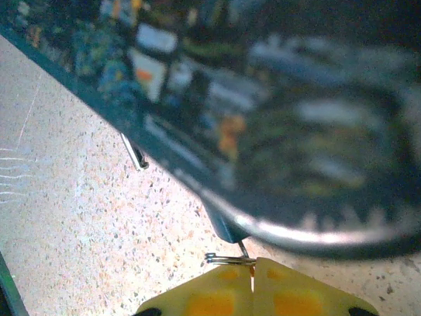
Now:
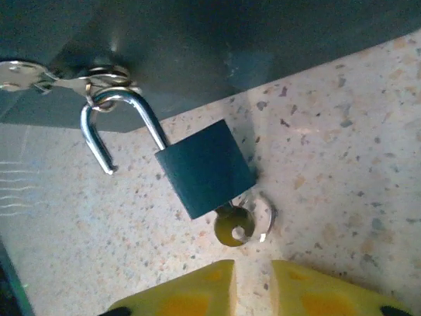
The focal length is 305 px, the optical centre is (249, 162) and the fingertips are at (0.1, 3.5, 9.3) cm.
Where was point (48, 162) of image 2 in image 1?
[49, 151]
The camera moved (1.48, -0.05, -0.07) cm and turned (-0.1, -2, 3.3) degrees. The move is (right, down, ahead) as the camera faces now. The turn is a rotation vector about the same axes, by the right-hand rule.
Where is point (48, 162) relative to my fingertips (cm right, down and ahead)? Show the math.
Match in image 1: (49, 151)
Lens distortion: small
Corrected for the turn = (49, 151) rotated by (0.1, 2, -3.3) degrees = (64, 162)
Shift in x = 64 - 48 = 16 px
Pixels from centre = 64 - 249 = -185 px
Depth = (focal length * move right - pixels from centre * move ahead) / shift = (305 * 1.48 - (-185) * (-0.07)) / 16 = (451.4 - 12.95) / 16 = 438.45 / 16 = 27.4 cm
Right of the camera ~ -18.3 cm
Down from the camera ~ 0.0 cm
From the fingertips = (right, down, depth) - fingertips = (-18.3, 0.0, 27.4) - (0.1, 3.5, 9.3) = (-18.4, -3.5, 18.1) cm
Would closing now pinch that exact spot? no
